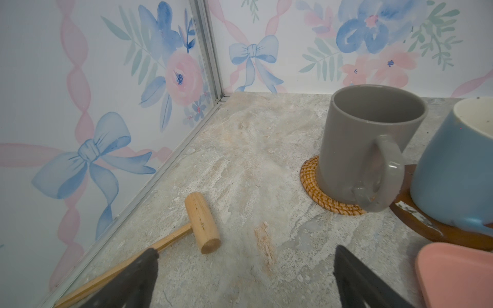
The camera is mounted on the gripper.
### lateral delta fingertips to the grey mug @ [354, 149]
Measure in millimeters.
112 mm to the right

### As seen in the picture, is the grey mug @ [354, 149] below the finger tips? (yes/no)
no

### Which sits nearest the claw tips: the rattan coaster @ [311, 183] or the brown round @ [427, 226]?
the rattan coaster

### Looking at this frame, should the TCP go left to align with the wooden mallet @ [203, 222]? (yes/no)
yes

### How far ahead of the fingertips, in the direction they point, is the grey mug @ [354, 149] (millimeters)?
93 mm

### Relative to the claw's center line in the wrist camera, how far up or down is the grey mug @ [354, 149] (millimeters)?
19 mm up

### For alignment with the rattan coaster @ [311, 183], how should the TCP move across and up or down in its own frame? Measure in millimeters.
103 mm to the right, then 58 mm down

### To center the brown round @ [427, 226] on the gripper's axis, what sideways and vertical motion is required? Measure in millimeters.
201 mm to the right, then 58 mm down

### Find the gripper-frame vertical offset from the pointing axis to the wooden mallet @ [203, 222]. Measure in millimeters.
70 mm down

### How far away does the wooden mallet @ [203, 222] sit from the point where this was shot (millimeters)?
207 mm

